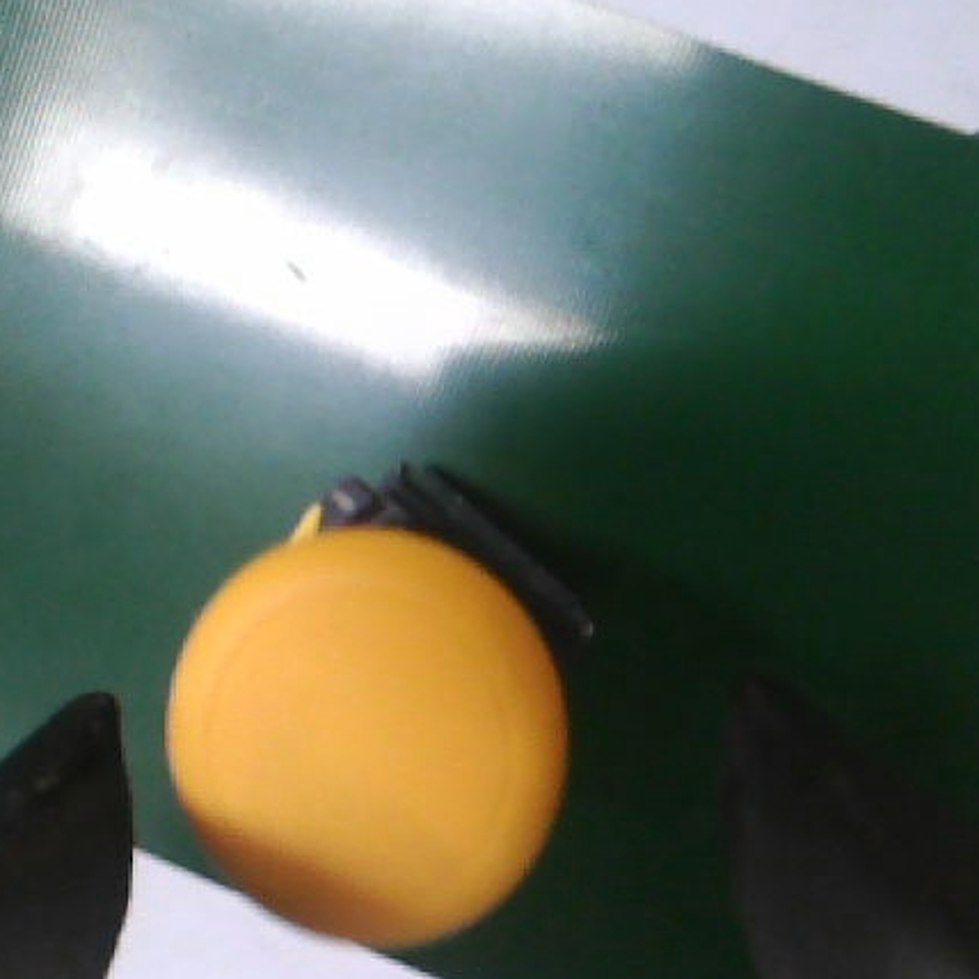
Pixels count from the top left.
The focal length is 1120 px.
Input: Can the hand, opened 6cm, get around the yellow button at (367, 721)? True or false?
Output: True
